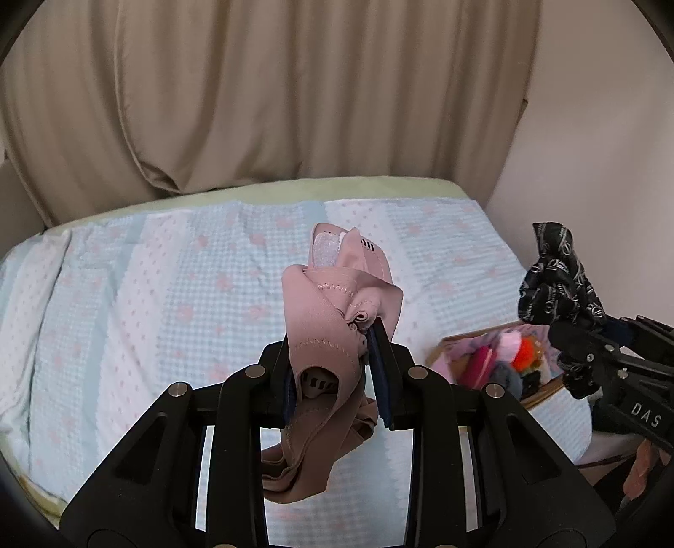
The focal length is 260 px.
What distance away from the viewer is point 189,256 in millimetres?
595

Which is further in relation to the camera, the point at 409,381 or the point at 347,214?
the point at 347,214

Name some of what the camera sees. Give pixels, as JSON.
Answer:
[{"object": "wall", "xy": [590, 168]}, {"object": "box", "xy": [543, 390]}]

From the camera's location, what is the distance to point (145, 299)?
49.5 centimetres

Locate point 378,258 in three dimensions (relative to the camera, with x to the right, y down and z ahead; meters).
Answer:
(0.024, -0.001, 0.153)

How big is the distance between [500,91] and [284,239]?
35.23 inches

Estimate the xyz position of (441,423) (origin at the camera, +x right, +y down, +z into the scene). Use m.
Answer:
(0.027, 0.043, 0.055)

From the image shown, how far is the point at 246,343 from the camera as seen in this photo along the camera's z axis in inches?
18.38

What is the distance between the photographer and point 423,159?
92.9 cm

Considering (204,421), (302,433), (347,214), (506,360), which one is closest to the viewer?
(204,421)

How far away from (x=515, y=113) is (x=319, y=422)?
106.5 cm

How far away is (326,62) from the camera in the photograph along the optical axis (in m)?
0.617

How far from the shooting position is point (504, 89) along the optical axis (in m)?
0.625

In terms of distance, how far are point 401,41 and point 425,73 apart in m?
0.145

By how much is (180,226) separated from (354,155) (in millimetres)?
637

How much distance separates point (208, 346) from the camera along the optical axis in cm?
45.0

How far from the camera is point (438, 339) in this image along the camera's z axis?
0.505 m

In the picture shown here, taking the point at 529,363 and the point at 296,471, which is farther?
the point at 529,363
